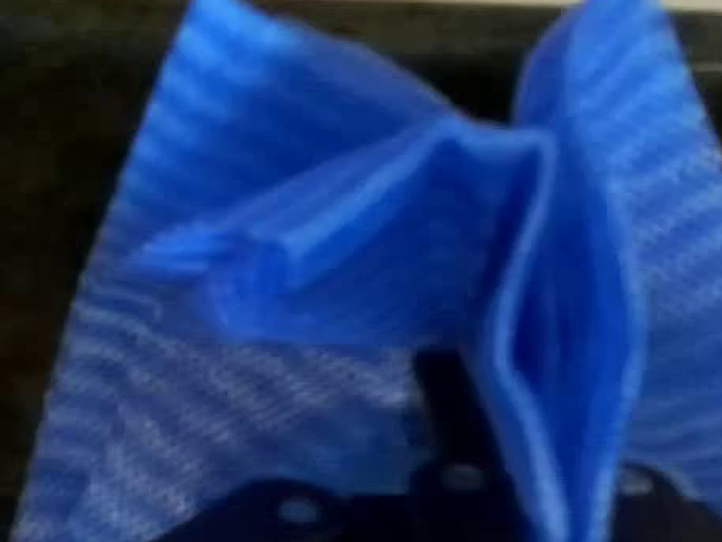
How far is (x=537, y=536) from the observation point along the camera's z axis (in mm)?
116

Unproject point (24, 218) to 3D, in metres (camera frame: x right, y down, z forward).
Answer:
(-0.070, -0.011, 0.238)

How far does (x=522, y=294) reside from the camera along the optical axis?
14.1 centimetres

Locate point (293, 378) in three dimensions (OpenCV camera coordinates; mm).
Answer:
(-9, 14, 154)

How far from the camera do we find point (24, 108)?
21.8 cm

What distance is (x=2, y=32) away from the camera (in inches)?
8.18

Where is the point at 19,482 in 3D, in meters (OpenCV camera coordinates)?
(-0.091, 0.057, 0.302)

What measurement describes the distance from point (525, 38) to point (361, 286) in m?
0.091

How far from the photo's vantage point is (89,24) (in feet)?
0.696

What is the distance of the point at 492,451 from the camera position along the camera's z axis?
5.36 inches

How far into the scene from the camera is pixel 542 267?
0.141m

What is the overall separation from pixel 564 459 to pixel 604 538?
0.61 inches

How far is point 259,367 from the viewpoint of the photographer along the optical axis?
15.4 centimetres

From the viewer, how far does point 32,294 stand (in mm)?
253

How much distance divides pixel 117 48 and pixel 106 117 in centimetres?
1.5
